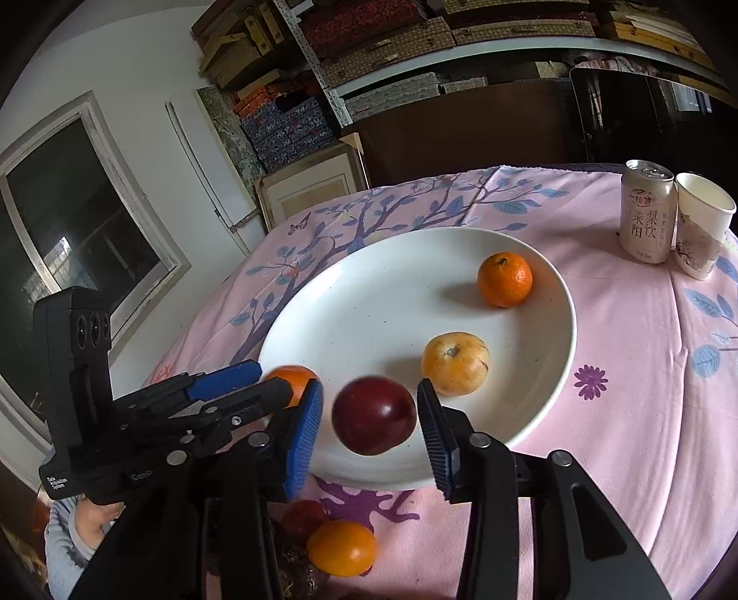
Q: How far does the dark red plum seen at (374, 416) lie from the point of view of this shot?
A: Somewhere near 10.6 cm.
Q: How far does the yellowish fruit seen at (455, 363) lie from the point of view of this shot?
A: Somewhere near 16.0 cm.
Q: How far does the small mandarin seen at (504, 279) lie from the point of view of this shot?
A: Somewhere near 19.3 cm.
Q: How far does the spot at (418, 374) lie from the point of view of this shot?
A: Somewhere near 20.3 cm.
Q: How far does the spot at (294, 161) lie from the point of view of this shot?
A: Somewhere near 118.5 cm.
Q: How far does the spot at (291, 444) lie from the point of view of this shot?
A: Somewhere near 7.6 cm.
